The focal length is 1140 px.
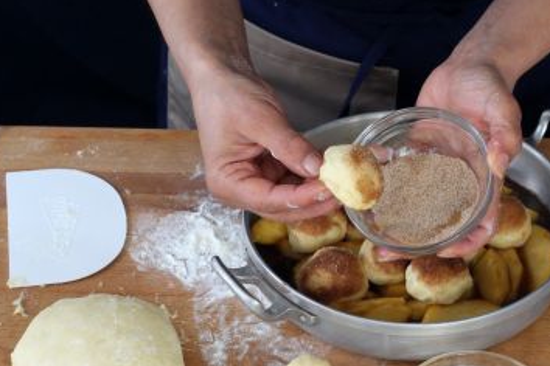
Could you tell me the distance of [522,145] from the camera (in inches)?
52.2

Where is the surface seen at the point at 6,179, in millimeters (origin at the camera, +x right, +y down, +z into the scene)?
(-342, -5, 1466)

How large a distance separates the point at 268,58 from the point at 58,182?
13.7 inches

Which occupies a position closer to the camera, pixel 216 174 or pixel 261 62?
pixel 216 174

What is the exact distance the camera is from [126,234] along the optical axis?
4.59ft

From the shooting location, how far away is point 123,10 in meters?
2.43

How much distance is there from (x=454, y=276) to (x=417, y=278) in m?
0.04

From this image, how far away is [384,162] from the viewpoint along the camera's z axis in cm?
128

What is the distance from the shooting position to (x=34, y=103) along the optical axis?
101 inches

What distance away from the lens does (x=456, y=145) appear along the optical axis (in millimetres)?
1279

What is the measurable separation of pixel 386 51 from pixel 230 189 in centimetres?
38

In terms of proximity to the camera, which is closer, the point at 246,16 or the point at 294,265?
the point at 294,265

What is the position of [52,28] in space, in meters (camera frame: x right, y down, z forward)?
(-0.47, -0.33, 2.43)

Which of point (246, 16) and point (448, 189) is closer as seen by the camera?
point (448, 189)

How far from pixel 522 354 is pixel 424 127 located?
0.28 m

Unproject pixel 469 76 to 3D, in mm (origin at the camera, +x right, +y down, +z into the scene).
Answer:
(219, -119, 1269)

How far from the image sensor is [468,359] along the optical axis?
1179 millimetres

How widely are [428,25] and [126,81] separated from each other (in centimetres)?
115

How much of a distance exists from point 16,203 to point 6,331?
20cm

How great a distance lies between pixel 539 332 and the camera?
1.26 m

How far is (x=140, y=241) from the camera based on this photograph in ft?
4.58
